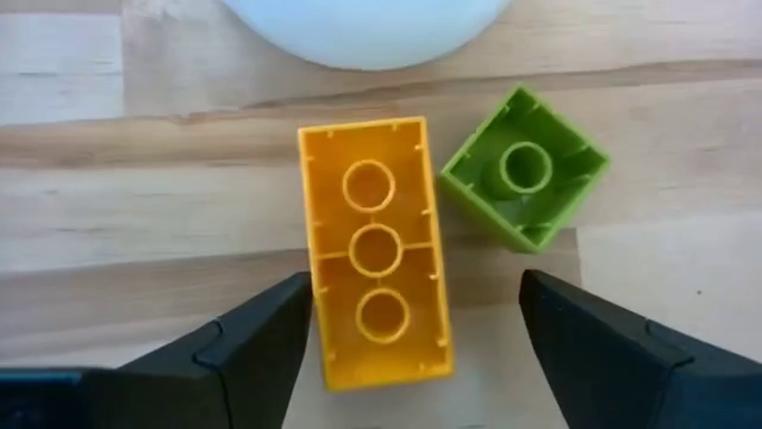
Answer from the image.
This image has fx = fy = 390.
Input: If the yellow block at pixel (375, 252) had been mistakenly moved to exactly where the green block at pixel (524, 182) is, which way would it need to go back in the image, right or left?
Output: left
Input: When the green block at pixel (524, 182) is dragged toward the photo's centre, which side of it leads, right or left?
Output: left
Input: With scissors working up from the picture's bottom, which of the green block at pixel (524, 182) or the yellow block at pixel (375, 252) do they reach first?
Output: the yellow block
